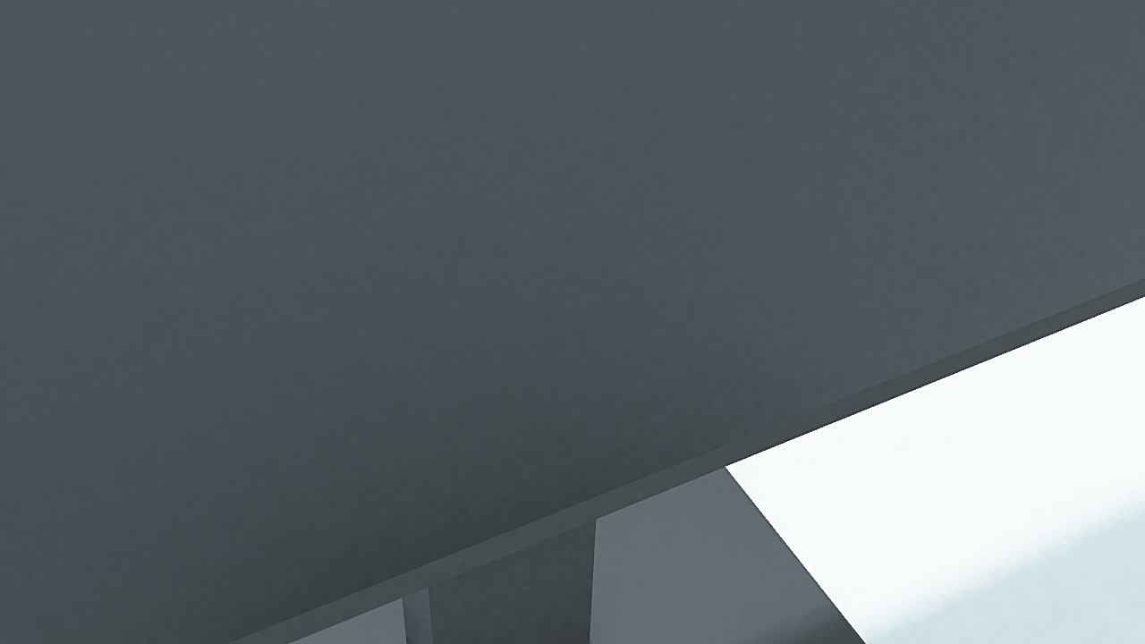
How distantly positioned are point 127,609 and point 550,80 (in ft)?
0.53

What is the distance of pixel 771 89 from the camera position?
326 mm

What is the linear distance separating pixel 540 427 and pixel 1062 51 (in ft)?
0.56

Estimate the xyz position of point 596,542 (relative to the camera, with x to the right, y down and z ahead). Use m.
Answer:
(0.008, 0.078, 0.495)

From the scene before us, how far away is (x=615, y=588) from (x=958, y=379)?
183 mm

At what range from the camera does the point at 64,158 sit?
24.9 centimetres

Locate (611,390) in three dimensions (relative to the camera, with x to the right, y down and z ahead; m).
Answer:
(0.010, 0.018, 0.369)

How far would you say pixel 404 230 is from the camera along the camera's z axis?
0.30 metres

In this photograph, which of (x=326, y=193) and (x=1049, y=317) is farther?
(x=1049, y=317)

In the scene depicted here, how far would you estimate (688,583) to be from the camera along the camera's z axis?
1.583 ft

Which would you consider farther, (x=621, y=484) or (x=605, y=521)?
(x=605, y=521)

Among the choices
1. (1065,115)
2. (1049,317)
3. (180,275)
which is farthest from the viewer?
(1049,317)

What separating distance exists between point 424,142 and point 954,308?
0.668 ft

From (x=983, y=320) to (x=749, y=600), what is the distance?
0.12m

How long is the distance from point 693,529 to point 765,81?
0.22 meters

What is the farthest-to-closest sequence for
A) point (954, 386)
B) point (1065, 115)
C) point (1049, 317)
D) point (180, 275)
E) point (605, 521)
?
point (954, 386), point (605, 521), point (1049, 317), point (1065, 115), point (180, 275)

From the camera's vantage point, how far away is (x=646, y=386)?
0.38 m

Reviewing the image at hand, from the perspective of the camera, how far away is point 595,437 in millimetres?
378

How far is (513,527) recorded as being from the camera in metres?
0.39

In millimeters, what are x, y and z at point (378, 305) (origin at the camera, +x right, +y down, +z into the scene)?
(-43, -4, 309)

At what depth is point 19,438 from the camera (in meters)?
0.28

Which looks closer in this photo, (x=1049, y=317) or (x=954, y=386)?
(x=1049, y=317)

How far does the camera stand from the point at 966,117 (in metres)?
0.37
